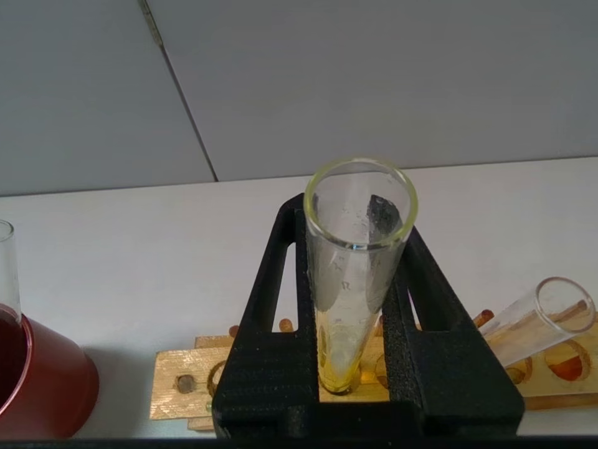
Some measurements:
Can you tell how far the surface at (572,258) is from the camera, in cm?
The surface at (572,258) sits about 32.8 centimeters away.
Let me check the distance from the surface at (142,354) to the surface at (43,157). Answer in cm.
~20.2 centimeters
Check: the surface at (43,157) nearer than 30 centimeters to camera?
No.
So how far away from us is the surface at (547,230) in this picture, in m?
The camera is 0.344 meters from the surface at (547,230).
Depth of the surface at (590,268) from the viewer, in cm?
The camera is 32.2 centimeters from the surface at (590,268).
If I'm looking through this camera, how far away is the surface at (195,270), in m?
Estimated at 0.354 meters.
